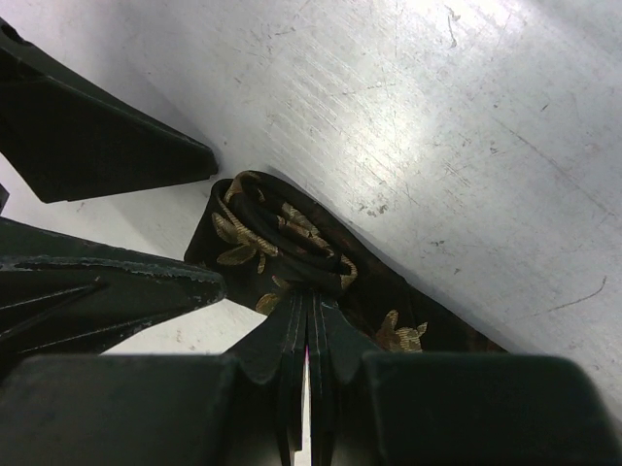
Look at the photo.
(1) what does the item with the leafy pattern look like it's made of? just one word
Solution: fabric
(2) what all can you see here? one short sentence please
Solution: a folded black cloth with a gold floral pattern, a scuffed pale grey surface and black gripper parts.
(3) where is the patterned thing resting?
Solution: on a scuffed pale grey surface
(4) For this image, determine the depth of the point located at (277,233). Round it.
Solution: 14 centimetres
